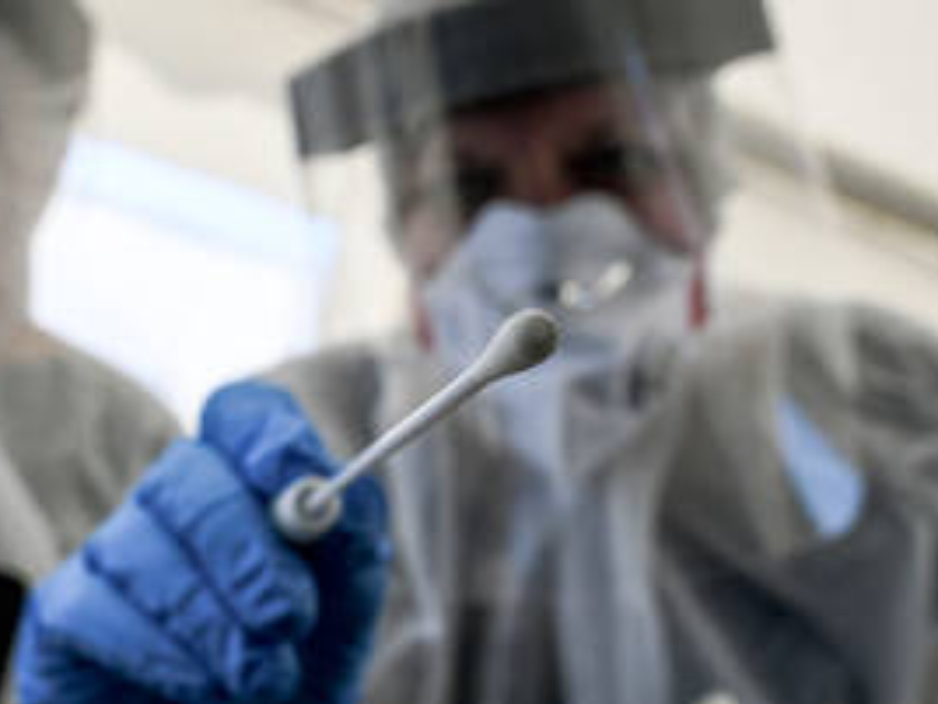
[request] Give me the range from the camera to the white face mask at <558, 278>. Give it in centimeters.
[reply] The depth is 76.0 cm.
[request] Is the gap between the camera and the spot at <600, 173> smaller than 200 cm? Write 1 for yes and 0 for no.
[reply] 1
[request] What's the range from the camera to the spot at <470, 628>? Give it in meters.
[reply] Approximately 0.869 m.
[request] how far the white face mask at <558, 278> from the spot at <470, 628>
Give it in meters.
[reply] Somewhere around 0.214 m.
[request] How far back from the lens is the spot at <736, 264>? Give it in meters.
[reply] I'd estimate 0.886 m.
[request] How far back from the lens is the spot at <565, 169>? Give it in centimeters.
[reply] Roughly 79.7 cm.
